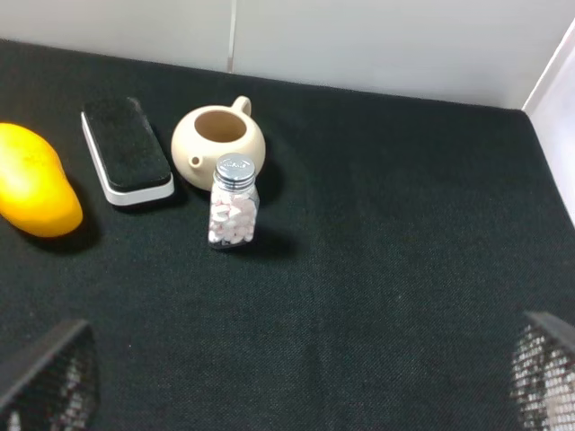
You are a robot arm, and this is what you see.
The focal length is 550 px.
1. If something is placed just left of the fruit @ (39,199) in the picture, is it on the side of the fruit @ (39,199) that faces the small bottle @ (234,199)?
no
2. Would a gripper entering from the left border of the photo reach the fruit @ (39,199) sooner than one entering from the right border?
yes
